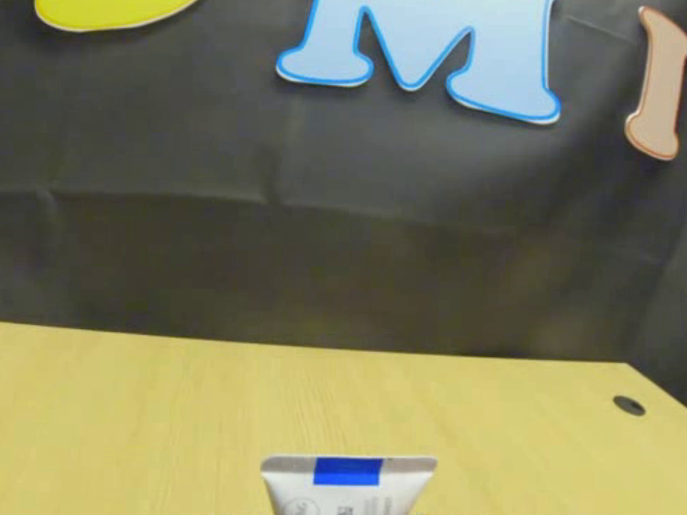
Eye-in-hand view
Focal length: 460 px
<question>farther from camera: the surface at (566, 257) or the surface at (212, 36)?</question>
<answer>surface at (566, 257)</answer>
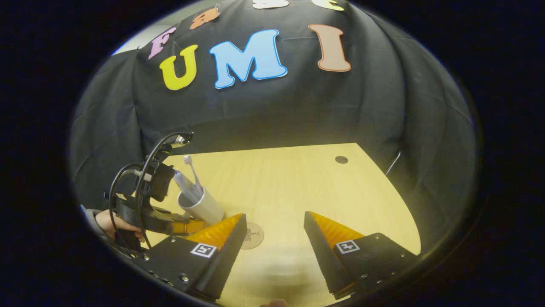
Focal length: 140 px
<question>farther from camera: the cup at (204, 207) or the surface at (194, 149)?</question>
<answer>surface at (194, 149)</answer>
